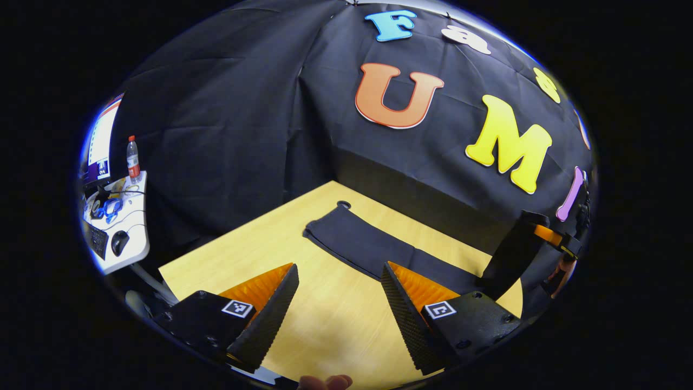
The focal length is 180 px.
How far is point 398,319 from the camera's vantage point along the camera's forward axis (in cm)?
8.7

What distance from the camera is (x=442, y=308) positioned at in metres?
0.062

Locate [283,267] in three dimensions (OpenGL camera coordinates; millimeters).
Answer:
(-52, -66, -128)

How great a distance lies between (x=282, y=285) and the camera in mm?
102

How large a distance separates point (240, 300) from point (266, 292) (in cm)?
2.0

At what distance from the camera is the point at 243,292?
0.274 feet

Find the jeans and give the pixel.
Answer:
(357, 241)

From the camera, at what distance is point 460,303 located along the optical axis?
62 mm

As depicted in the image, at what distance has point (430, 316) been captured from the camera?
2.29 inches

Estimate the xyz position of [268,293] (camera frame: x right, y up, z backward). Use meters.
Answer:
(-0.049, -0.070, -0.089)

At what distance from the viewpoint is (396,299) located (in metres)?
0.098

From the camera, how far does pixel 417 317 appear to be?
0.214 feet
